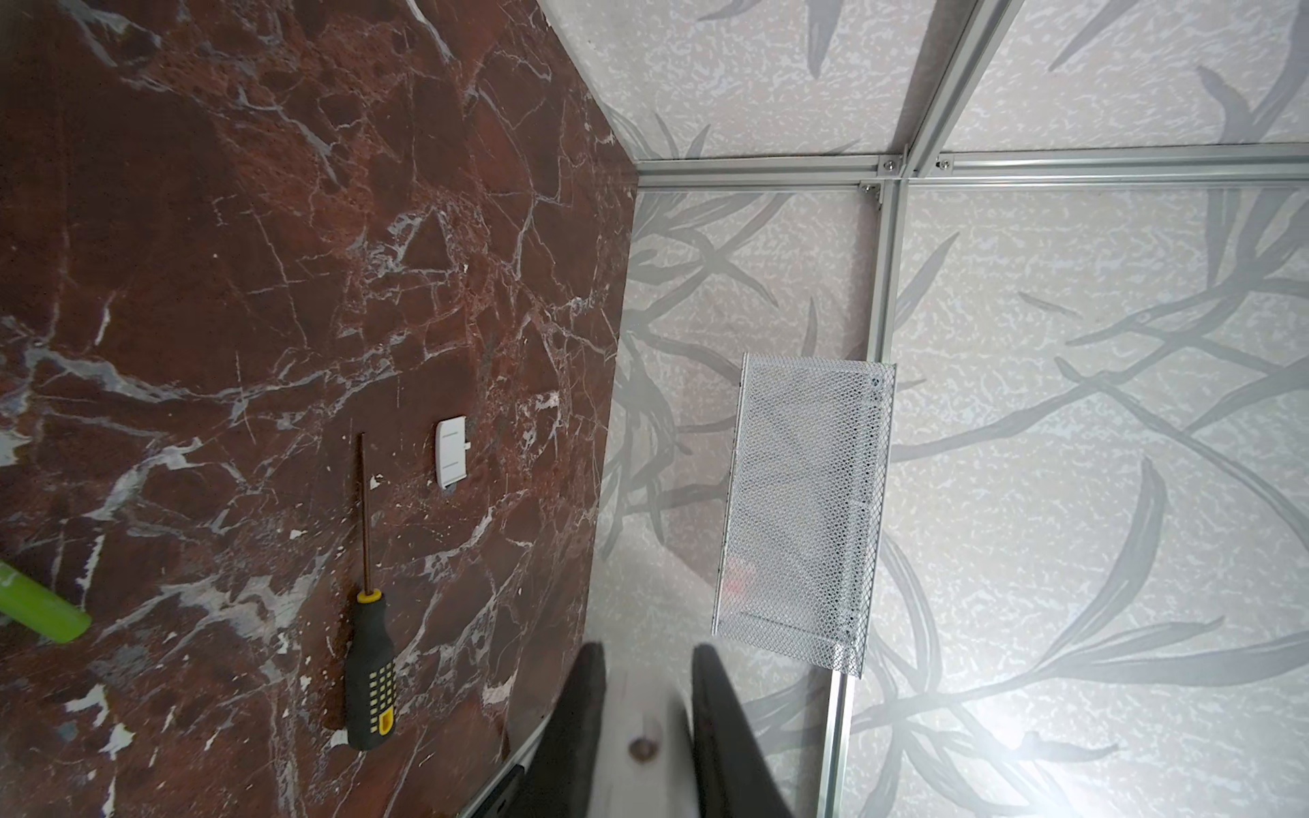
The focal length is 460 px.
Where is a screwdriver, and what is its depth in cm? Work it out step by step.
Position in the image: (370, 660)
Endpoints: (363, 434), (371, 748)
Apparent size = sqrt((371 - 363)^2 + (748 - 434)^2) = 314 px
True size: about 18.8 cm
Depth = focal length * true size / apparent size = 460 * 18.8 / 314 = 27.5 cm
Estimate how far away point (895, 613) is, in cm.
62.5
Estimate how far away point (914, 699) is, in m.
0.614
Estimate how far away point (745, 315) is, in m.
0.698
